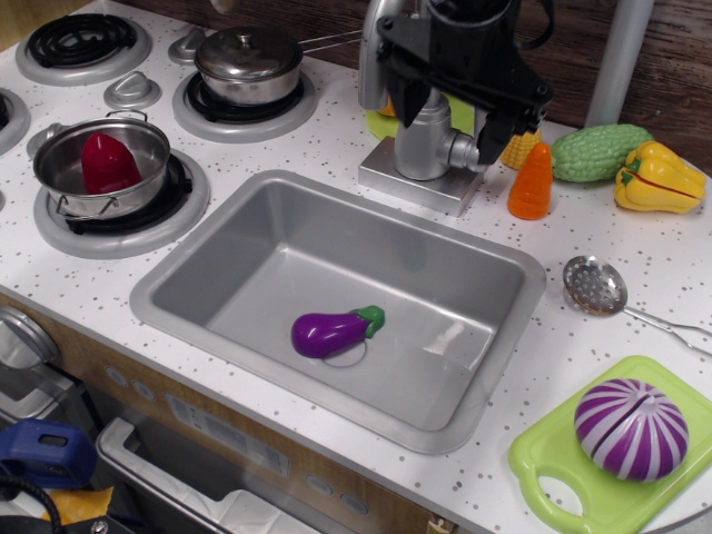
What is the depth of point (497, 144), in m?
0.367
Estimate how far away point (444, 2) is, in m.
0.305
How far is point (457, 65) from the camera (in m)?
0.337
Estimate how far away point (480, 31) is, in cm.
30.3
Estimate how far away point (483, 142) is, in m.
0.375
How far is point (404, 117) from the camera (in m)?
0.401
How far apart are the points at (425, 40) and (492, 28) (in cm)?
5.7
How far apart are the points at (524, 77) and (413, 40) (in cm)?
6.1
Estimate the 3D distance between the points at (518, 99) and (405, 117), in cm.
8.3
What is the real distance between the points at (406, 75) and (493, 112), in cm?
5.2
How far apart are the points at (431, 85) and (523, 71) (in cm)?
5.3
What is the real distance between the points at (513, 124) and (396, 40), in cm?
7.5
